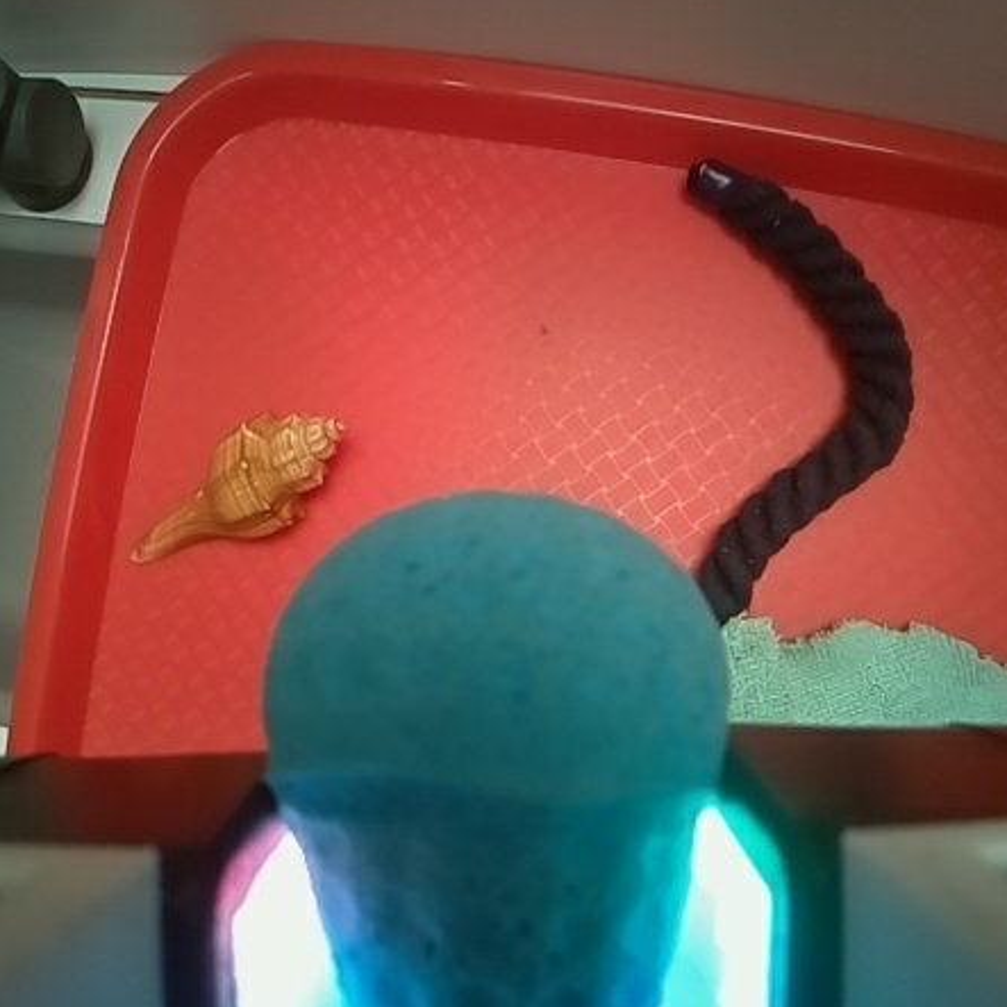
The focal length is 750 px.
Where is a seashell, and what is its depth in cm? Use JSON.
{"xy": [267, 462], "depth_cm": 22.1}
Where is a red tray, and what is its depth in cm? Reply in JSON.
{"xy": [448, 255], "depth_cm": 24.4}
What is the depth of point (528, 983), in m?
0.07
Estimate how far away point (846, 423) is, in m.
0.22
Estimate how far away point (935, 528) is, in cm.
22.9
